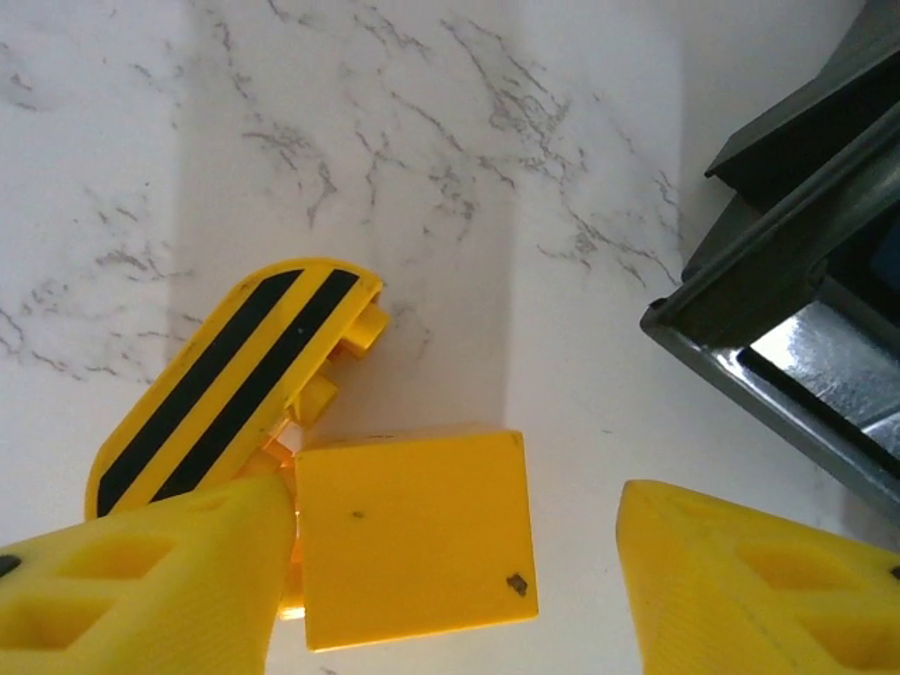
1. To line the hand up with the yellow brick at x=409, y=535, how far left or right, and how far up or down?
left 0.7 cm; down 0.0 cm
